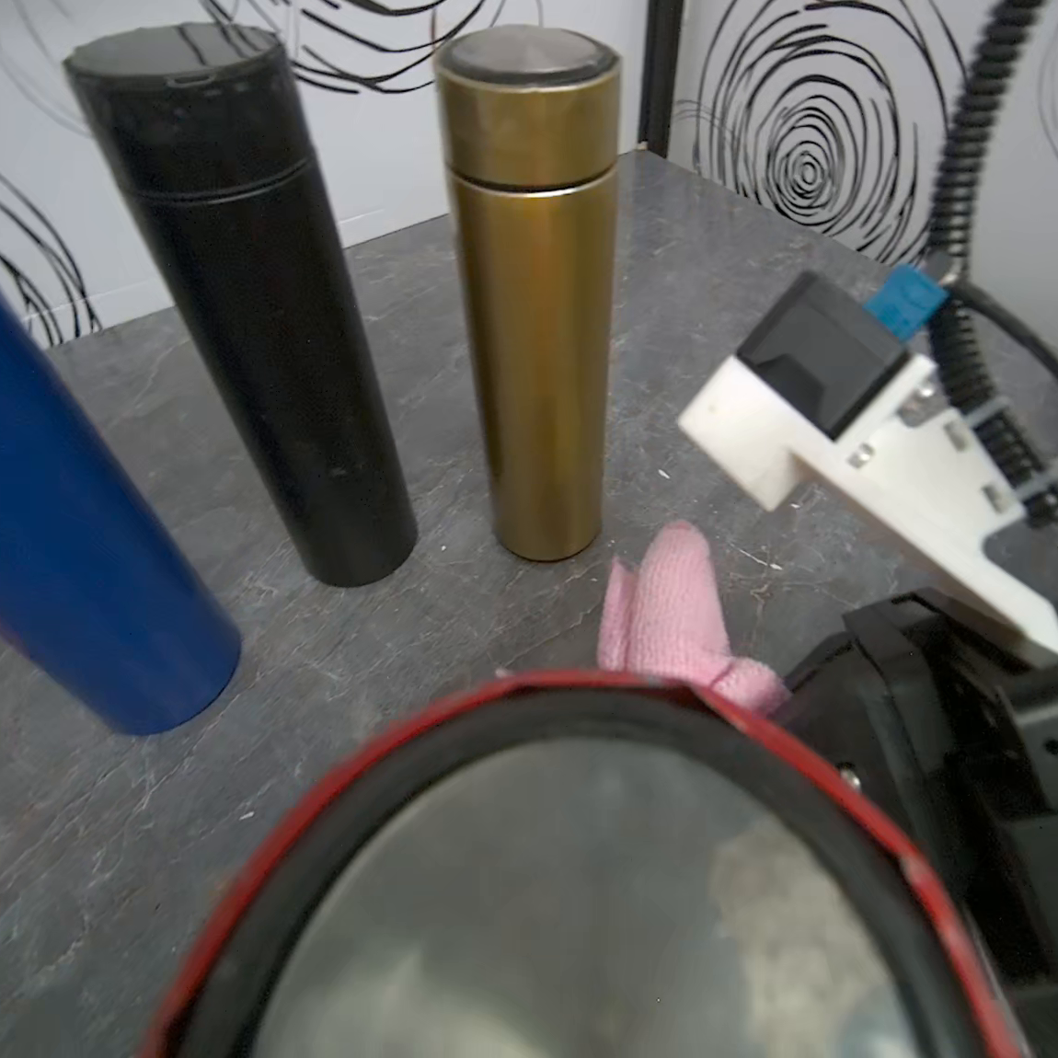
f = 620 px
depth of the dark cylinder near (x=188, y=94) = 175 mm
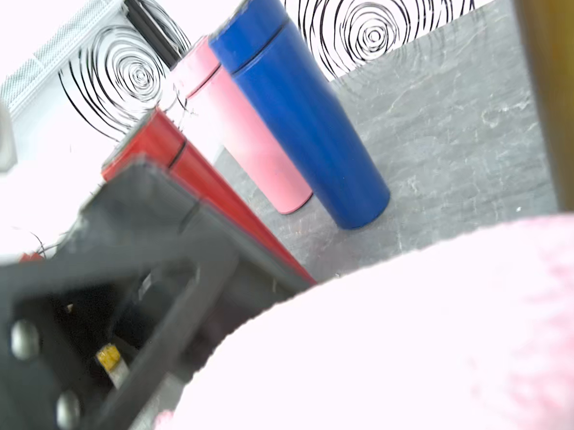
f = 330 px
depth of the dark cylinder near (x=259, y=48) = 245 mm
